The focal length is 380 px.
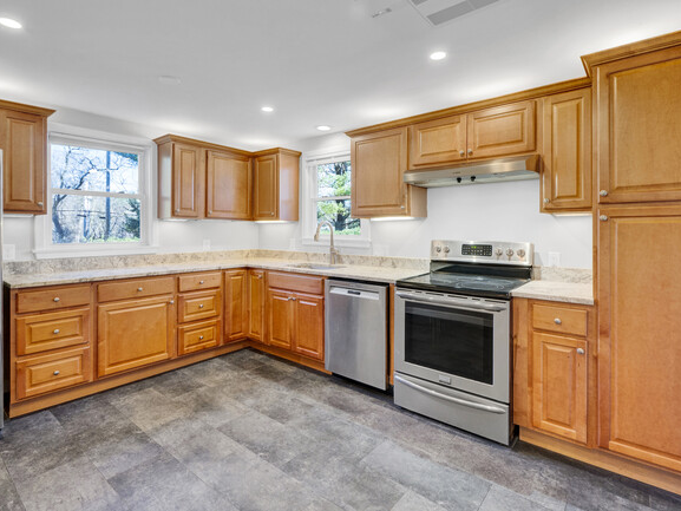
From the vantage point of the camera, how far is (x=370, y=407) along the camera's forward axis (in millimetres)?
2834

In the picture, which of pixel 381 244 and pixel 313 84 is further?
pixel 381 244

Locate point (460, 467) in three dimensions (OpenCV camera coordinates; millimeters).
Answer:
(672, 1185, 2102)

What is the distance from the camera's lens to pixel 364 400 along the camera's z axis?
295 centimetres

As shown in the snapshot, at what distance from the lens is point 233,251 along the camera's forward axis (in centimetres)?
473

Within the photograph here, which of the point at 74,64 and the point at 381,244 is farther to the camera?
the point at 381,244

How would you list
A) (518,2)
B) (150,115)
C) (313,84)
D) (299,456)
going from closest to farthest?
(518,2) → (299,456) → (313,84) → (150,115)

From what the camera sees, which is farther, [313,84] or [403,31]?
[313,84]

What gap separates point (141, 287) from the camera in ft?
10.7

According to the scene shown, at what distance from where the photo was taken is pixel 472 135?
286cm

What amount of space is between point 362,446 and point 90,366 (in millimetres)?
2222

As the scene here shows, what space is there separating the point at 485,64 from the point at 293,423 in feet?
8.77

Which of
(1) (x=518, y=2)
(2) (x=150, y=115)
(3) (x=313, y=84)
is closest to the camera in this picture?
(1) (x=518, y=2)

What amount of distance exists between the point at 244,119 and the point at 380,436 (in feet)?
10.00

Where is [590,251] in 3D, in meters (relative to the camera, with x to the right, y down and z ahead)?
(1.76, -0.02, 2.65)

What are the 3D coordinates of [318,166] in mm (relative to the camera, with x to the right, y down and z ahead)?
(-266, -1049, 4469)

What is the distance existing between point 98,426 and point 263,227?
2973mm

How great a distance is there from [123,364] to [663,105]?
4023 mm

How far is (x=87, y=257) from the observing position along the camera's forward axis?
11.4 ft

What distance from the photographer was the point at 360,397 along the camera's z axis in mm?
3015

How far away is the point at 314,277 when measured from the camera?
3.44 m

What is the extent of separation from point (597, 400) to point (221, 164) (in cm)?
397

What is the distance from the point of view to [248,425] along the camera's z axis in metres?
2.55
